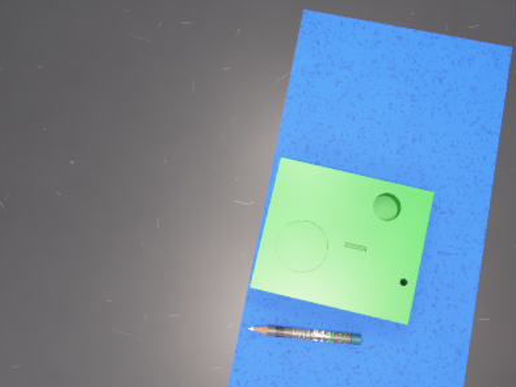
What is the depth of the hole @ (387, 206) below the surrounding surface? ~2.1 centimeters
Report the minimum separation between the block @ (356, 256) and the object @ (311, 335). ~2.0 centimeters
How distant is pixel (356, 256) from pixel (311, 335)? ~9.0 centimeters
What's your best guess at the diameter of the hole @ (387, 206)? ~2.7 centimeters
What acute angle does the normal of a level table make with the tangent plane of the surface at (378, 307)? ~90 degrees
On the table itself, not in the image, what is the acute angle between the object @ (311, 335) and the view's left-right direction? ~6 degrees
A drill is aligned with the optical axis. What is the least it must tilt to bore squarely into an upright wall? ~82 degrees
